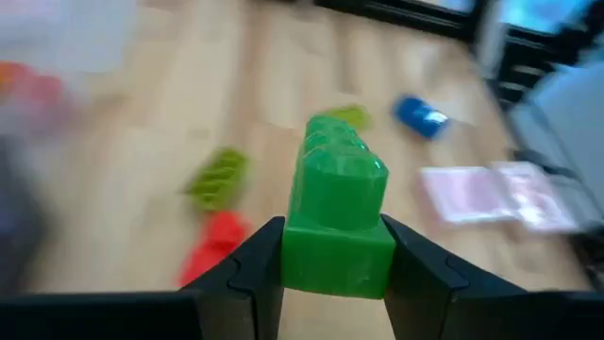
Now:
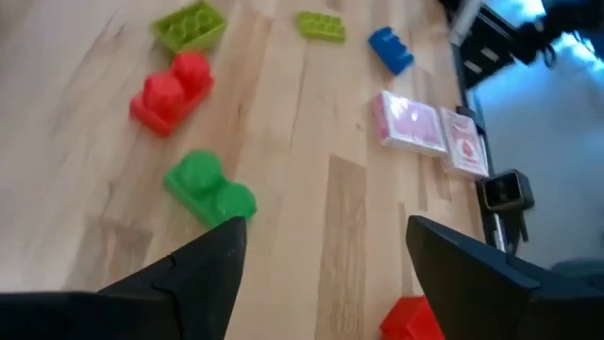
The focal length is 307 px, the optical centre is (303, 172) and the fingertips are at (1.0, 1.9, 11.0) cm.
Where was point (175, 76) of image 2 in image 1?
[215, 248]
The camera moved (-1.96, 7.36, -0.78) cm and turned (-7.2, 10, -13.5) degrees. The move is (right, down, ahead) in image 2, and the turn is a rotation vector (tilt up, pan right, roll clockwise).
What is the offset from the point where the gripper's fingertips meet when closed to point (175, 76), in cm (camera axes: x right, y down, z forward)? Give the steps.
In image 1: (215, 248)
Lens distortion: small
With the camera's turn undone = (215, 248) rotated by (7.2, -10, 13.5) degrees = (144, 182)
Parallax in y = 182 - 76 = 106 px
Pixels from centre = 182 - 172 = 10 px
Depth = (focal length * move down - pixels from centre * move ahead) / parallax = (307 * 7.36 - 10 * (-0.78)) / 106 = (2259.52 - (-7.8)) / 106 = 2267.32 / 106 = 21.4 cm
Right of the camera: about -9.1 cm
Down from the camera: about -6.7 cm
Offset = (right, down, depth) - fingertips = (-9.1, -6.7, 21.4) - (1.0, 1.9, 11.0) = (-10.1, -8.6, 10.4) cm
Is that point where the fingertips would close? no
